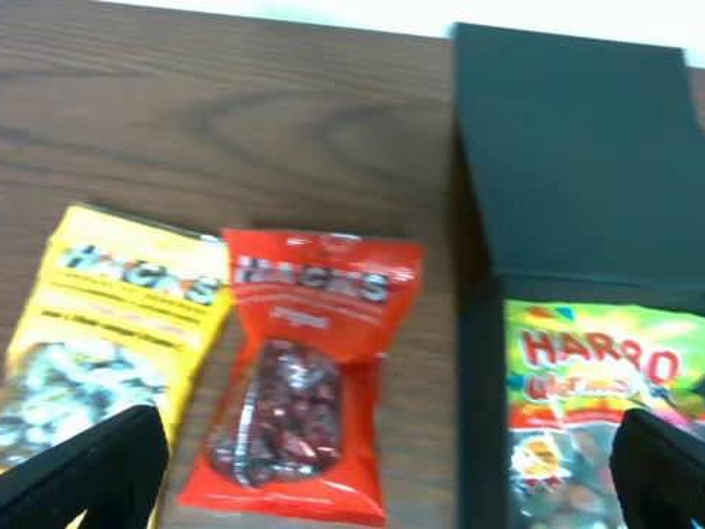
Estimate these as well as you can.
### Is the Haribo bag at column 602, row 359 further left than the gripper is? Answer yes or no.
No

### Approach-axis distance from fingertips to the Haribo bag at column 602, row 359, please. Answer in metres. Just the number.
0.159

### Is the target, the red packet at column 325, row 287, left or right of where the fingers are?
left

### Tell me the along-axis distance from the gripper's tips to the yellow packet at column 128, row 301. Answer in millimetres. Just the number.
157

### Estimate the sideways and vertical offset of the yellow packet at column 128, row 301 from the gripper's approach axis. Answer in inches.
left by 5.6; down by 2.5

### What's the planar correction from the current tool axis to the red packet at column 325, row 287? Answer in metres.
left by 0.033; down by 0.057

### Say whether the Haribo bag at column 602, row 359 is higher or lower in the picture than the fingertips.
Higher

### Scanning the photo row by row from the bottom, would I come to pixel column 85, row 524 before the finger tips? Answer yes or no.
Yes

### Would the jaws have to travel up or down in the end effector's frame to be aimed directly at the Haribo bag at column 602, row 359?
down

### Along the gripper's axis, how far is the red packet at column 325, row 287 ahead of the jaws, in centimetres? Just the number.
16.6

